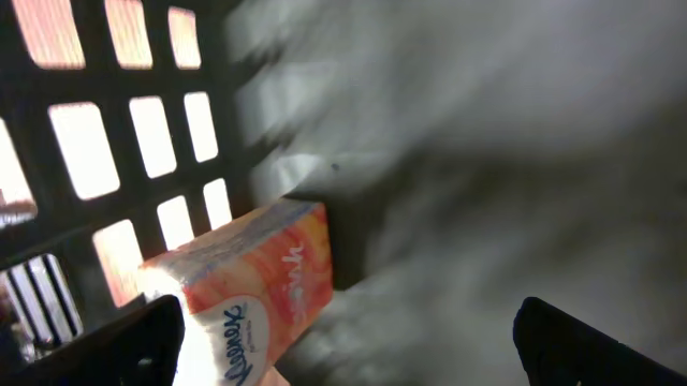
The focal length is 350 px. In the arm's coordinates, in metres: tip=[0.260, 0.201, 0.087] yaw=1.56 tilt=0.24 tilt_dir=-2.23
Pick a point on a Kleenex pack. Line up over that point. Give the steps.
Kleenex pack: at (252, 290)
Where the gripper would land: (372, 223)
Offset right in the image ≈ -0.034 m
Offset up in the image ≈ -0.006 m
Image right, in the arm's axes = (cos(yaw), sin(yaw)) = (cos(1.56), sin(1.56)) = (0.011, 1.000)
Image up, in the arm's axes = (-sin(yaw), cos(yaw)) = (-1.000, 0.011)
Move = offset right × image right + offset up × image up = -0.034 × (0.011, 1.000) + (-0.006) × (-1.000, 0.011) = (0.006, -0.034) m
Goal = tip + move = (0.260, 0.201) + (0.006, -0.034) = (0.266, 0.167) m
Length of the move = √(0.006² + (-0.034)²) = 0.035 m
Lined up to begin with (within 0.02 m)? 0.035 ≥ 0.02, so no
